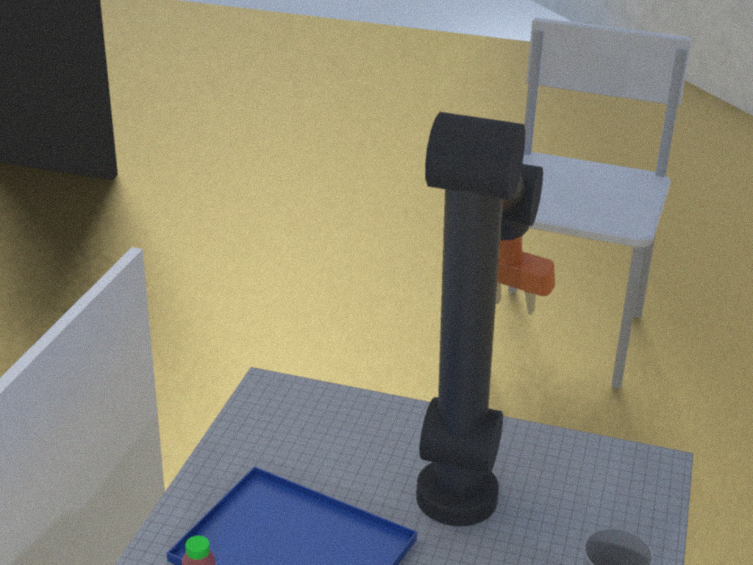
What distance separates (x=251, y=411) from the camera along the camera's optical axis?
6.100 ft

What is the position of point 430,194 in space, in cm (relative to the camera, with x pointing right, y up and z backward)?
(19.2, 31.3, -403.9)

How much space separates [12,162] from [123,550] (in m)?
2.459

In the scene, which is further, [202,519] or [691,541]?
[691,541]

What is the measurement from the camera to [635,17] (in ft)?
17.479

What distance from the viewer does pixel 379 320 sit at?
331.6 centimetres

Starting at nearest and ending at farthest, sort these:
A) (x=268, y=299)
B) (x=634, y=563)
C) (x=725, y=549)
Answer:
(x=634, y=563), (x=725, y=549), (x=268, y=299)

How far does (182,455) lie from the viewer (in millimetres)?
2770

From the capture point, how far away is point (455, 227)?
4.531ft

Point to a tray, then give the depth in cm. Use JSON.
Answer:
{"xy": [293, 528], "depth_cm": 162.1}

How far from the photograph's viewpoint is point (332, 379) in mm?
3057

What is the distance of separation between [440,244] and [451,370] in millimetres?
2223

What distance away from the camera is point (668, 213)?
3956 millimetres

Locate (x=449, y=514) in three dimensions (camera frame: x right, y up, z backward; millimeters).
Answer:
(105, -332, -1624)

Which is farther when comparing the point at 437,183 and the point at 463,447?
the point at 463,447

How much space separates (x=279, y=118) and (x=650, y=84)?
194.5cm

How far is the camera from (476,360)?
1498mm

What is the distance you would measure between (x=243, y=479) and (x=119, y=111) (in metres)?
3.212
